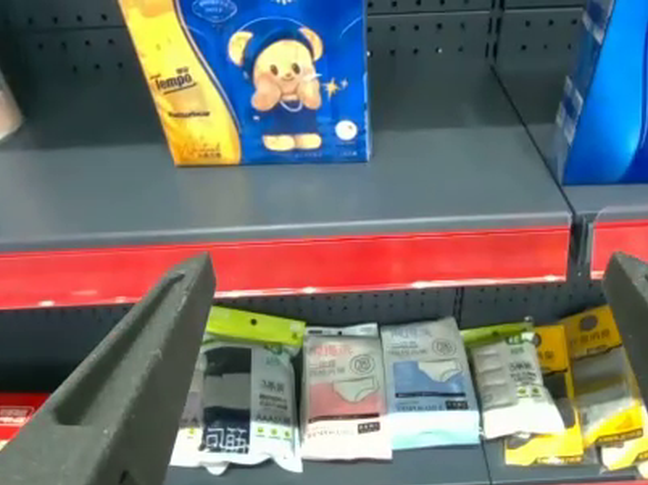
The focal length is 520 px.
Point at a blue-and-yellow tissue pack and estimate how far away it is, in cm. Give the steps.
Position in the image: (255, 63)
Endpoints: (147, 82), (366, 82)
Apparent size = 366 - 147 = 219 px
Physical size ≈ 16.2 cm
Depth = focal length * physical size / apparent size = 520 * 16.2 / 219 = 38.5 cm
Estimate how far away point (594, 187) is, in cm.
40.9
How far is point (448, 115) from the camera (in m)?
0.51
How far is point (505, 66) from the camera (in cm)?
58.8
